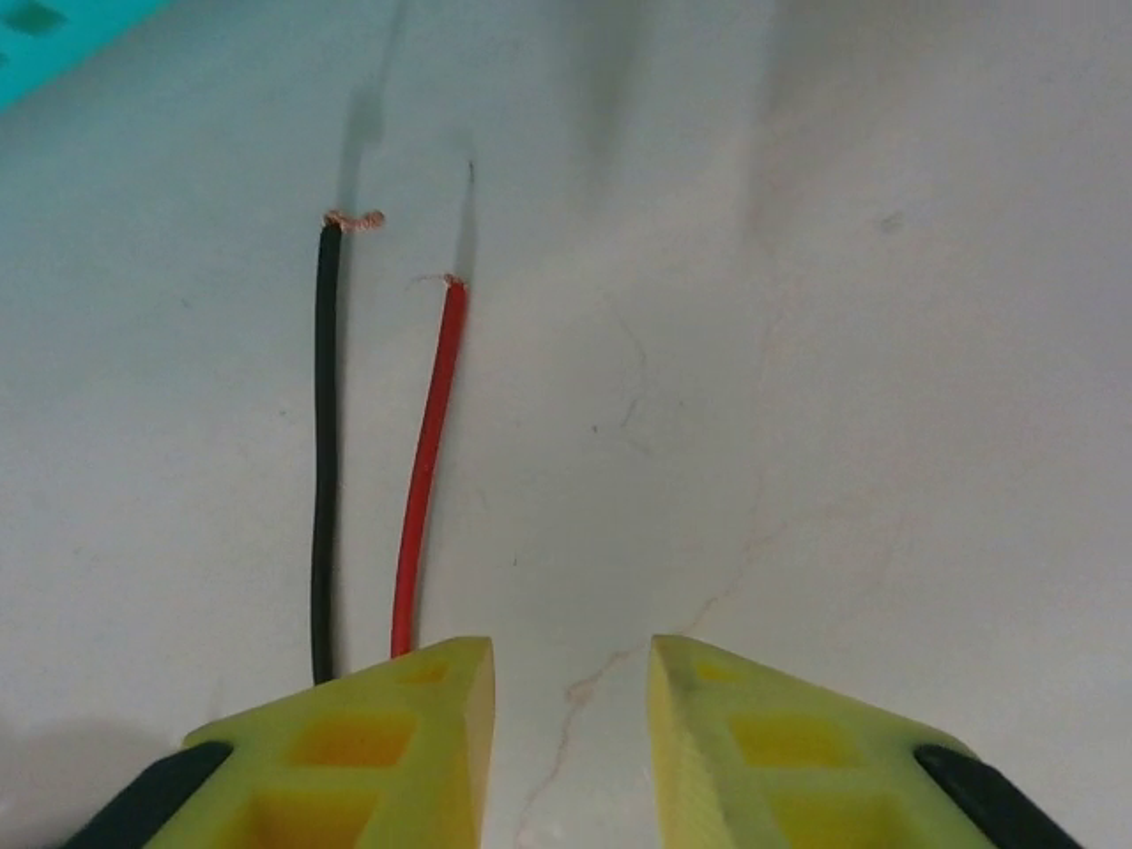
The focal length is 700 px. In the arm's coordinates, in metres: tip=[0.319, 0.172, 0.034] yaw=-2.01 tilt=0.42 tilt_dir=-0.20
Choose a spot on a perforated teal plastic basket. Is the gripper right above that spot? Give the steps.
Perforated teal plastic basket: pixel (48, 36)
Going straight down, the gripper lands at: (584, 623)
Gap right in the picture: about -0.079 m
Gap up in the picture: about 0.090 m
Picture right, in the arm's axes = (cos(yaw), sin(yaw)) = (cos(-2.01), sin(-2.01)) = (-0.425, -0.905)
Picture up, in the arm's axes = (-sin(yaw), cos(yaw)) = (0.905, -0.425)
Move = gap right * picture right + gap up * picture up = -0.079 * (-0.425, -0.905) + 0.090 * (0.905, -0.425) = (0.115, 0.033) m
Goal = tip + move = (0.319, 0.172) + (0.115, 0.033) = (0.434, 0.205) m
Distance to move = sqrt(0.115^2 + 0.033^2) = 0.120 m
Lined up (within 0.02 m)? 0.120 >= 0.02, so no
